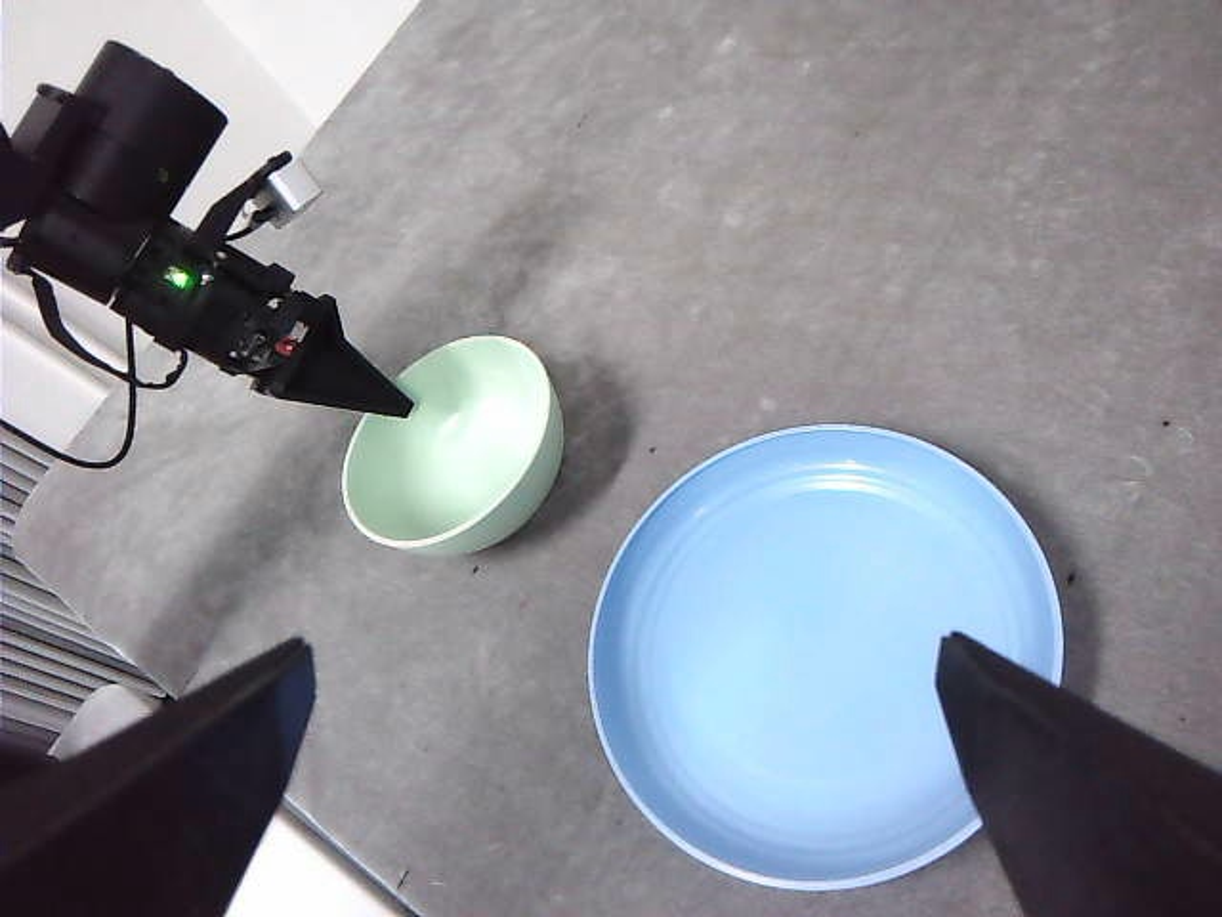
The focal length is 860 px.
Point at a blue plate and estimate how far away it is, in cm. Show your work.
Location: (821, 652)
Opposite edges: (703, 860), (935, 445)
Span in pixels = sqrt((935 - 703)^2 + (860 - 445)^2) = 475 px
Actual span: about 19.7 cm
Distance = focal length * actual span / span in pixels = 860 * 19.7 / 475 = 35.7 cm
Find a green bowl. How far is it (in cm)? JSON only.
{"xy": [461, 449], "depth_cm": 52.9}
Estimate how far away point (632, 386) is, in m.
0.504
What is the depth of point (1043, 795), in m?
0.096
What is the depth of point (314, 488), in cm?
58.1
